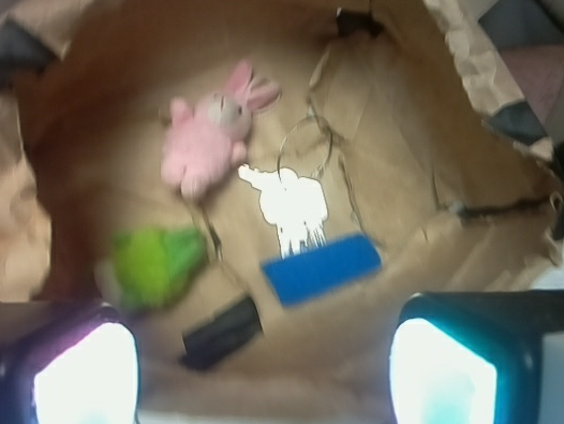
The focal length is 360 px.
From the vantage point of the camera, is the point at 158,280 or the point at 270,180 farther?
the point at 270,180

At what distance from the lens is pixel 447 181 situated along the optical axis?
0.250 meters

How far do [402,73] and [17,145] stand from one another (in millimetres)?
240

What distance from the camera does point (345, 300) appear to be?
0.225m

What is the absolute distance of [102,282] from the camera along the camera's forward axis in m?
0.201

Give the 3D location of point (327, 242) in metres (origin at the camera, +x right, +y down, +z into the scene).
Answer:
(0.031, 0.020, 0.244)

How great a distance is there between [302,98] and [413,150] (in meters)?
0.090

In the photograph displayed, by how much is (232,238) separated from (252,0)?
16.1 centimetres

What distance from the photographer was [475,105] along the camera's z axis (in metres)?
0.161

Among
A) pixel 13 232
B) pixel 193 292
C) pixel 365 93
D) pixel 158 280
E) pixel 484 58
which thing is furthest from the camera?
pixel 365 93

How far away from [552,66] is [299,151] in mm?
322

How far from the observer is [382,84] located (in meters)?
0.262

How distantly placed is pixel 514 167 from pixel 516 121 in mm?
34

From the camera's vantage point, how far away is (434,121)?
252 millimetres

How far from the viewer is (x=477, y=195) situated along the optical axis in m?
0.219

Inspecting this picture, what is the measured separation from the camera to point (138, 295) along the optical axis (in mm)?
190

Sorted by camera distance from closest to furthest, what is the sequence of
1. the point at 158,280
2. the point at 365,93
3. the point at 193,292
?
the point at 158,280 → the point at 193,292 → the point at 365,93

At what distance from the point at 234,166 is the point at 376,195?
4.06 inches

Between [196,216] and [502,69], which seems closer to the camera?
[502,69]

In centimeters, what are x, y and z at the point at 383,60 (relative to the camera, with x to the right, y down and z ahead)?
(7.4, -10.9, 25.6)

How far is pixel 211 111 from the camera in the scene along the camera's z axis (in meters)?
0.213

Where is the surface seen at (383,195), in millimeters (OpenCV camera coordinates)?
(72, -11, 257)

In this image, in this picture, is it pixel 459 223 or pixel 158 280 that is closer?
pixel 158 280
